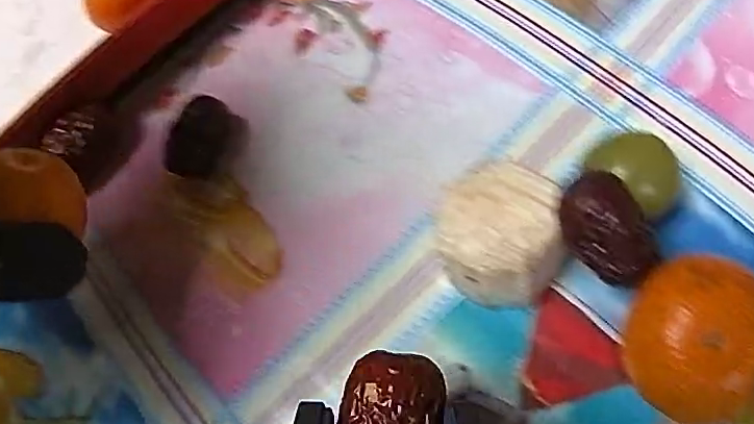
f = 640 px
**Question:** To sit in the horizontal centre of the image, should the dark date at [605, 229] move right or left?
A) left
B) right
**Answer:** A) left

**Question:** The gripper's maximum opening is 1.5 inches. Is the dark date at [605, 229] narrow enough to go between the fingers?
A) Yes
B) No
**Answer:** A) Yes

